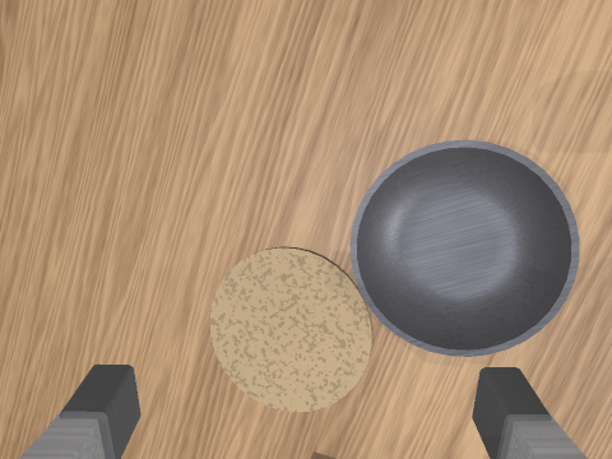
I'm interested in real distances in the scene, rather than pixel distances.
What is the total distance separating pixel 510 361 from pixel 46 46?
0.303 metres

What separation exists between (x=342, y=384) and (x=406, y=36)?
175 mm

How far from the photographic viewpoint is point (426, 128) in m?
0.218

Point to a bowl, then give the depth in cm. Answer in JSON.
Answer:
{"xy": [464, 247], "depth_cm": 21.6}

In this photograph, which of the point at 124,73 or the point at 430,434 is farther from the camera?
the point at 124,73

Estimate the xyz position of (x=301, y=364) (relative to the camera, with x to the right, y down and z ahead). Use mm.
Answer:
(-2, 71, 245)

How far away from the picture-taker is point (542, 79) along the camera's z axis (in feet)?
0.664

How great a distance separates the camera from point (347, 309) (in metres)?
0.234

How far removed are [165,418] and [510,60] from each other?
0.268 m

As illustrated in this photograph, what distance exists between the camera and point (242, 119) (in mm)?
242

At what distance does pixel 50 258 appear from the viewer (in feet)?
0.935

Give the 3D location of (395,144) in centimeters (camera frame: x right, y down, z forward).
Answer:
(4.4, -4.1, 22.2)

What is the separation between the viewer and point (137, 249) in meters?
0.268

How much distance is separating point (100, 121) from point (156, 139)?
0.121 feet

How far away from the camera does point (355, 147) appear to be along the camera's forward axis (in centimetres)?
22.8

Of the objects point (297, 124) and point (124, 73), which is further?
point (124, 73)

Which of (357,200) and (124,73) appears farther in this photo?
(124,73)

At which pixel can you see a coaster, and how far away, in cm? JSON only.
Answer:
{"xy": [291, 329], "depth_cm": 24.4}

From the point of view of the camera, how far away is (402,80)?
0.716 ft
